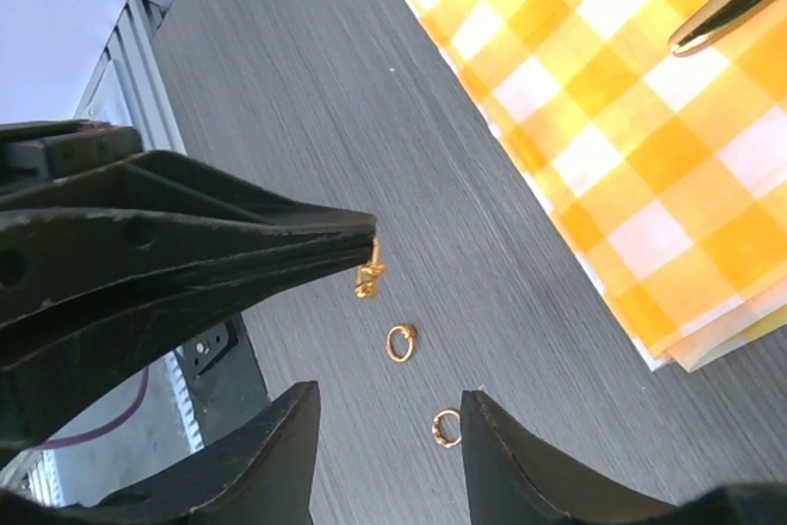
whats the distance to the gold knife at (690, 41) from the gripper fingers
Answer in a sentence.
Right now, the gold knife at (690, 41) is 8.0 in from the gripper tips.
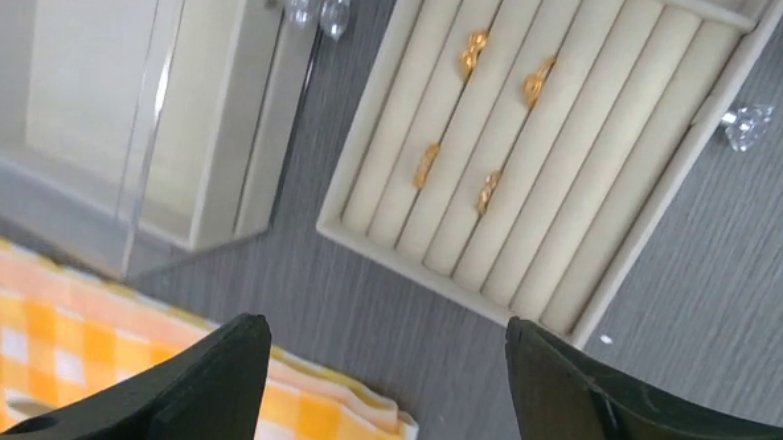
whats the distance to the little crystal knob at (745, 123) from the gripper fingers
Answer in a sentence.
Right now, the little crystal knob at (745, 123) is 6.3 in from the gripper tips.
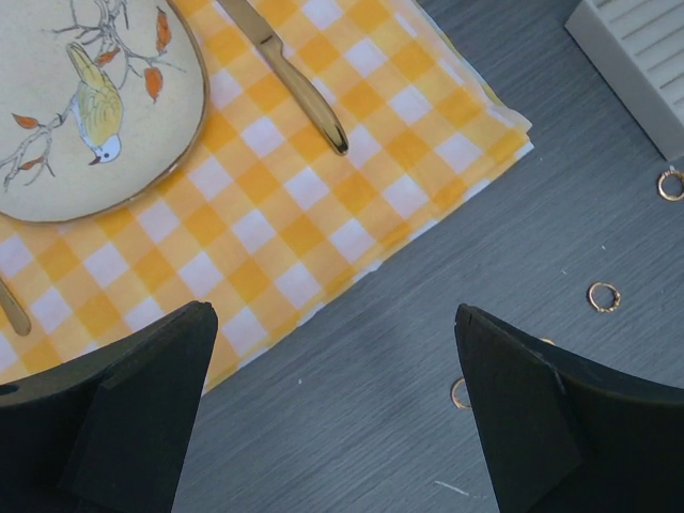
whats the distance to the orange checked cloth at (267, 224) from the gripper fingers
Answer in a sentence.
Right now, the orange checked cloth at (267, 224) is 6.6 in from the gripper tips.
